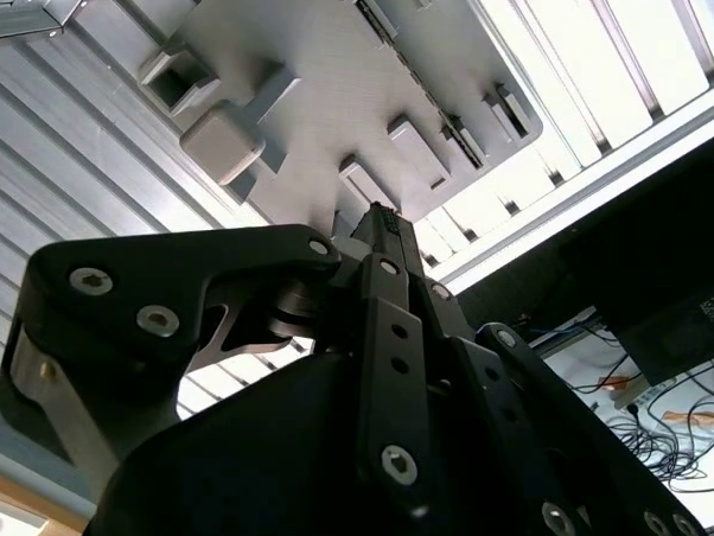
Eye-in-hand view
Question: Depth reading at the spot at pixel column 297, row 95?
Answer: 33.1 cm from the camera.

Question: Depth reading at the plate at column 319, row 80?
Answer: 32.5 cm from the camera.

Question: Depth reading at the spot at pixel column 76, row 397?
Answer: 7.1 cm from the camera.

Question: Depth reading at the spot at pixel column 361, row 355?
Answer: 8.8 cm from the camera.

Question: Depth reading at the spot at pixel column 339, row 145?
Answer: 34.9 cm from the camera.

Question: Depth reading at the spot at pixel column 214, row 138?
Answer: 20.8 cm from the camera.

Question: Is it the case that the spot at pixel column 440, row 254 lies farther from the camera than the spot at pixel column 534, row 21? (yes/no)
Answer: Yes

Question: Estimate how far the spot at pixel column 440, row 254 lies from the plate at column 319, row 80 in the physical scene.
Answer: 17.3 cm

